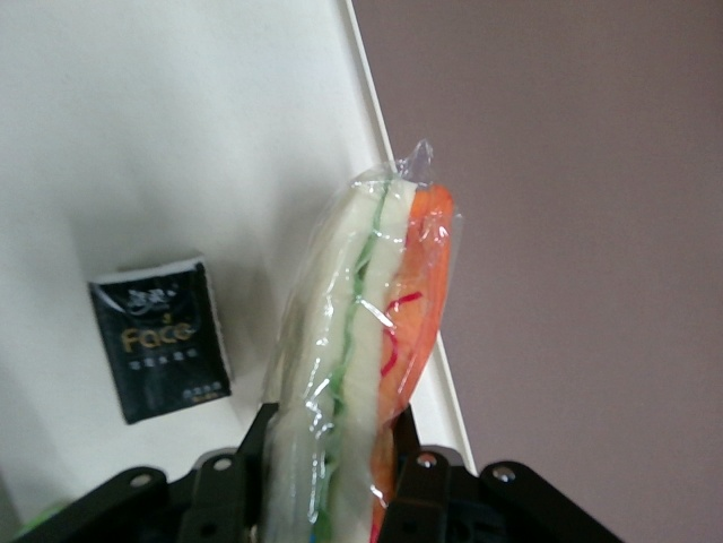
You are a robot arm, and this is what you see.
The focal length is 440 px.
depth check: the cream tray at (x=170, y=147) vs the sandwich at (x=362, y=339), which is farther
=> The cream tray.
Range to the spot at (x=395, y=430)? No need to be exact.
=> 130 mm.
Taking depth into account, what's the distance between the cream tray at (x=170, y=147) and the sandwich at (x=362, y=339)? No need to be exact.
=> 170 mm.
